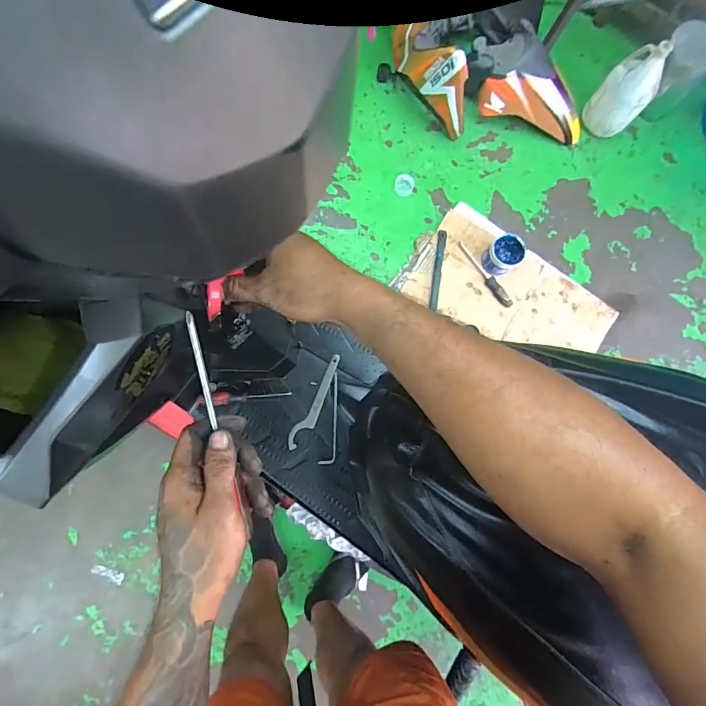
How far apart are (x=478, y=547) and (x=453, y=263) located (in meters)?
1.07

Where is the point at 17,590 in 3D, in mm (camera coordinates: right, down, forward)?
(-918, 650, 1107)

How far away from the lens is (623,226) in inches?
52.73

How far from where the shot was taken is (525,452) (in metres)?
0.24

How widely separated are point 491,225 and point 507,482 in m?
1.20

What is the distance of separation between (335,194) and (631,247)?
98.7 centimetres

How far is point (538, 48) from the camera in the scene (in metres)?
1.18

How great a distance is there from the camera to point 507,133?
1.32m

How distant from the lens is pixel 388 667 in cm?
60.2

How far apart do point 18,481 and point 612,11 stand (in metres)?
1.99

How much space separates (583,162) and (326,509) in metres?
1.39

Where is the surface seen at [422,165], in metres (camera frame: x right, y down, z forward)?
(0.230, -0.617, 1.328)

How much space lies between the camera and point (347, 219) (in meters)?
1.28

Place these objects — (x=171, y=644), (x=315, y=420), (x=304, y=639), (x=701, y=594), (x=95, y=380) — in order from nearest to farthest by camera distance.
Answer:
(x=701, y=594), (x=171, y=644), (x=95, y=380), (x=315, y=420), (x=304, y=639)

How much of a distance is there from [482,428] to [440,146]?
4.372ft

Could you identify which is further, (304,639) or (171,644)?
(304,639)

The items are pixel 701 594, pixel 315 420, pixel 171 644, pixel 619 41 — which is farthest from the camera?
pixel 619 41

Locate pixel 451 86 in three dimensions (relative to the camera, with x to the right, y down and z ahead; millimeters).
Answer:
(275, -742, 1126)

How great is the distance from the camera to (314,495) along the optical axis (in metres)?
0.69

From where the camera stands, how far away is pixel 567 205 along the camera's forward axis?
133.7 centimetres

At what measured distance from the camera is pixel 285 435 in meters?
0.72

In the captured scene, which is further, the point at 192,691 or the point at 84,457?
the point at 84,457
